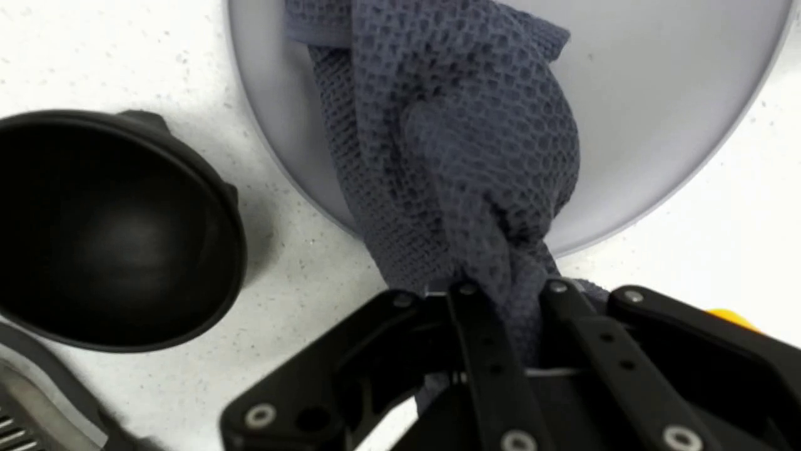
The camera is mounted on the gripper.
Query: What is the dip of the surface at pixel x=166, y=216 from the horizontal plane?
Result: 4°
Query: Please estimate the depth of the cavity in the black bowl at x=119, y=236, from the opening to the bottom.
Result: 51 mm
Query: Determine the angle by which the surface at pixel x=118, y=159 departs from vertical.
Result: 65°
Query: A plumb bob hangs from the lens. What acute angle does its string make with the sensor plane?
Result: 59°
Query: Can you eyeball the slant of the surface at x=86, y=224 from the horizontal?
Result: 31°
